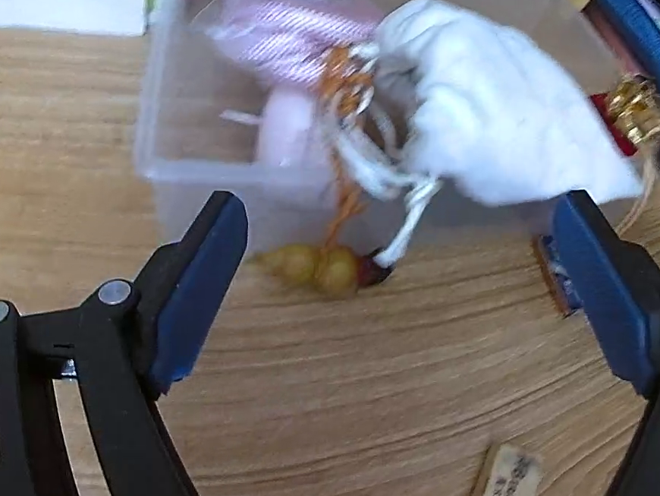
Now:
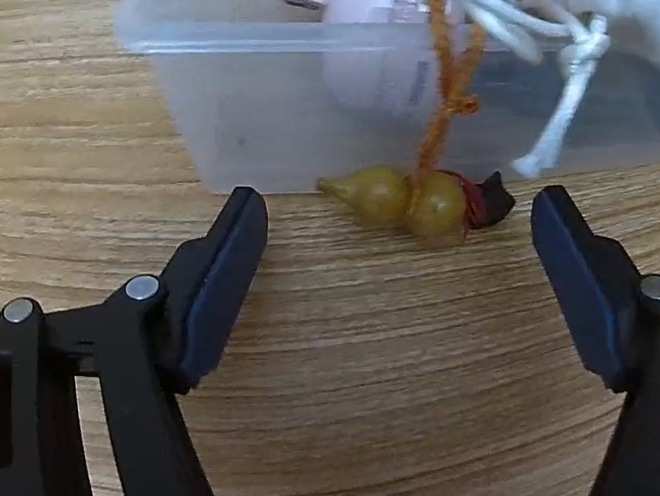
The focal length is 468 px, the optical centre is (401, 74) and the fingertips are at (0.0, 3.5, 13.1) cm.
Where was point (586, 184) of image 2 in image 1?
[450, 255]
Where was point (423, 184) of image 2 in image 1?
[328, 256]
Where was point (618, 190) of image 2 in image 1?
[476, 260]
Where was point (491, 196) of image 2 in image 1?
[375, 264]
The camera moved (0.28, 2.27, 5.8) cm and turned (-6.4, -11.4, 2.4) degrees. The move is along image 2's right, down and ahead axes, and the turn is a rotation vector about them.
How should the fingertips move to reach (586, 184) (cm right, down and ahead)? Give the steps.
Same point in image 1: (450, 255)
Lens distortion: too large to triangulate
Estimated depth ~ 16.4 cm
Right of the camera ~ 7.0 cm
Down from the camera ~ 4.2 cm
From the fingertips = (right, down, depth) - fingertips = (7.0, 4.2, 16.4) - (0.0, 3.5, 13.1) = (7.0, 0.7, 3.3) cm
Between the fingers? no
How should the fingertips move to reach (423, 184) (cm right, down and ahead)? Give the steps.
Same point in image 1: (328, 256)
Lens distortion: too large to triangulate
Estimated depth ~ 12.4 cm
Right of the camera = (x - centre x) * depth / focal length = (423 - 401) * 12.4 / 468 = 0.6 cm
Down from the camera = (y - centre y) * depth / focal length = (184 - 74) * 12.4 / 468 = 2.9 cm
From the fingertips = (right, down, depth) - fingertips = (0.6, 2.9, 12.4) - (0.0, 3.5, 13.1) = (0.6, -0.6, -0.7) cm
Between the fingers? yes
